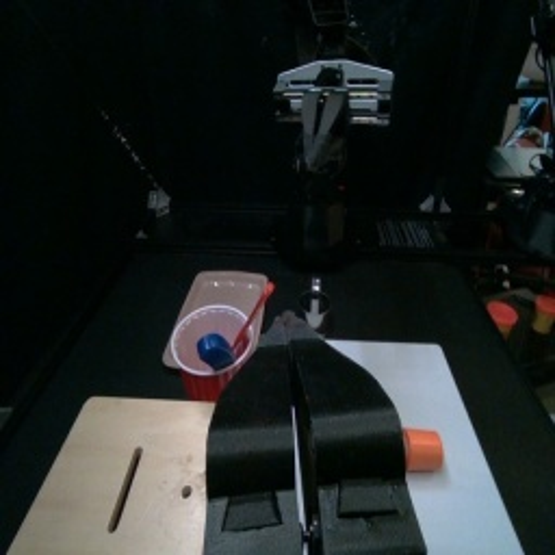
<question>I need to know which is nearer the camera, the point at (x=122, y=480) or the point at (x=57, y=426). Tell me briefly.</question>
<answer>The point at (x=122, y=480), I think.</answer>
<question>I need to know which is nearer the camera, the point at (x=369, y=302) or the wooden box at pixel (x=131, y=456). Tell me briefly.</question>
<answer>The wooden box at pixel (x=131, y=456), I think.</answer>
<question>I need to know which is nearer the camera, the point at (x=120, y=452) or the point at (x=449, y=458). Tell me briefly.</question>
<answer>The point at (x=120, y=452), I think.</answer>
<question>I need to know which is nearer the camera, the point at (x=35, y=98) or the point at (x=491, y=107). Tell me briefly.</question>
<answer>The point at (x=35, y=98), I think.</answer>
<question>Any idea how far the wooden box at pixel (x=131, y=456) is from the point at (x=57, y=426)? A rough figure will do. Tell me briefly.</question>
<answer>26 centimeters</answer>
